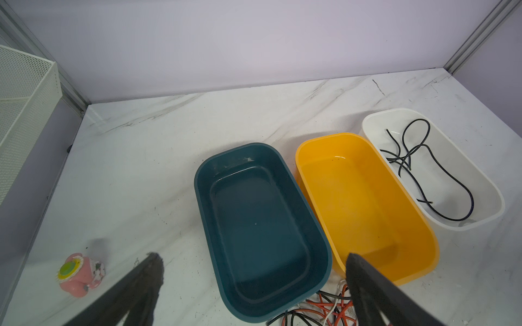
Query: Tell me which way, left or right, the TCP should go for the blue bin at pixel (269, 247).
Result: Right
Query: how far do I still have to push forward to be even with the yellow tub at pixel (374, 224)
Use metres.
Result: 0.193 m
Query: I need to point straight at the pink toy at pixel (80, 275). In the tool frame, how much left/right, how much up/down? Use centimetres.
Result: Left: 24.2 cm, then down: 16.1 cm
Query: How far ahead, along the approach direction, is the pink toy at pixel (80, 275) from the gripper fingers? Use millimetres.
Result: 102 mm
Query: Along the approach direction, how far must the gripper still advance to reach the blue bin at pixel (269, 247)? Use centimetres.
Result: 16.1 cm
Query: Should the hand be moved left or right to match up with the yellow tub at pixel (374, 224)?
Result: Right
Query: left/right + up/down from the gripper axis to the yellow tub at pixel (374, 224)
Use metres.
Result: Right: 0.225 m, then down: 0.168 m
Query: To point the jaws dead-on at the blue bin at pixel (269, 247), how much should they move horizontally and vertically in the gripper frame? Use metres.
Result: Right: 0.025 m, then down: 0.182 m
